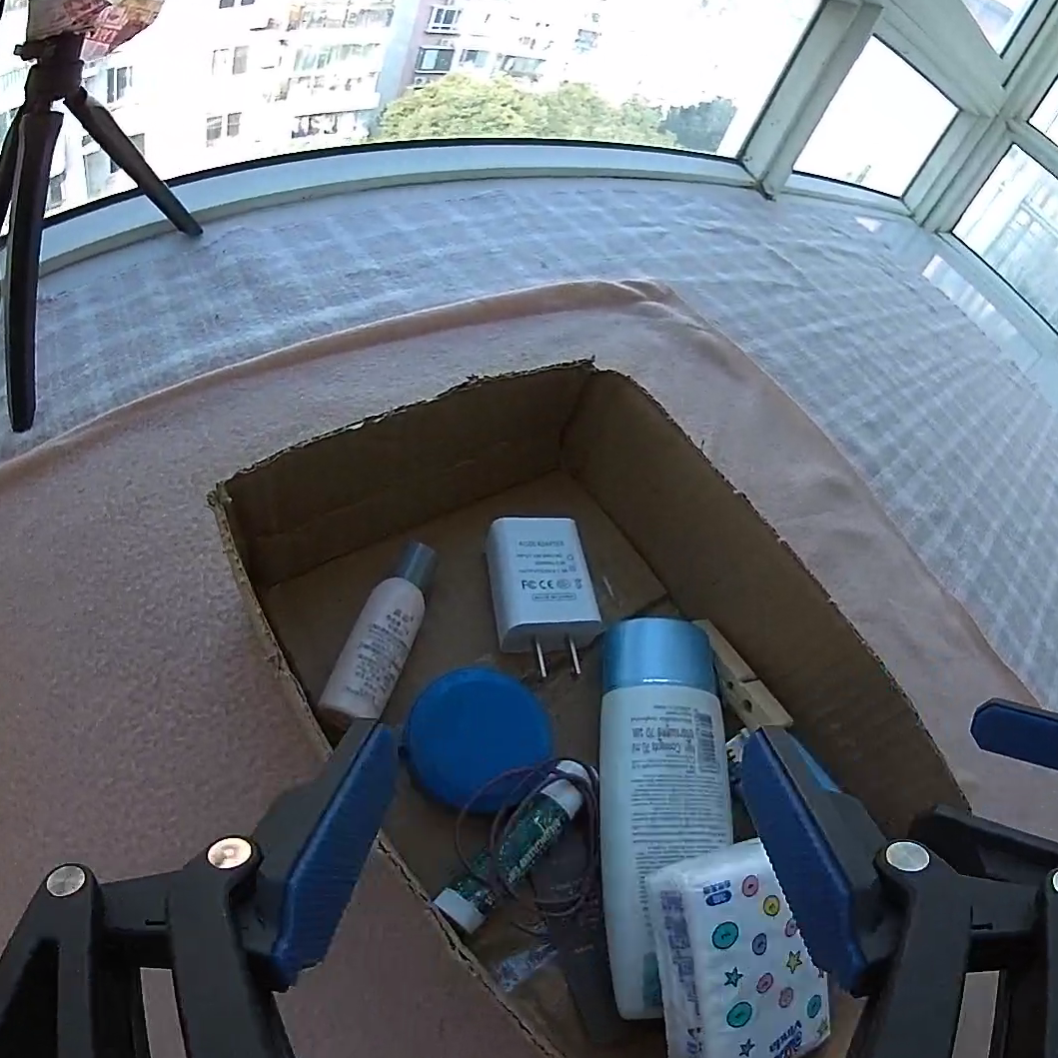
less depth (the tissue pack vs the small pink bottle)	tissue pack
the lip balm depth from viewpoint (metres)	0.18
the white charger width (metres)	0.04
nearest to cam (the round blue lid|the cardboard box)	round blue lid
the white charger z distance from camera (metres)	0.22
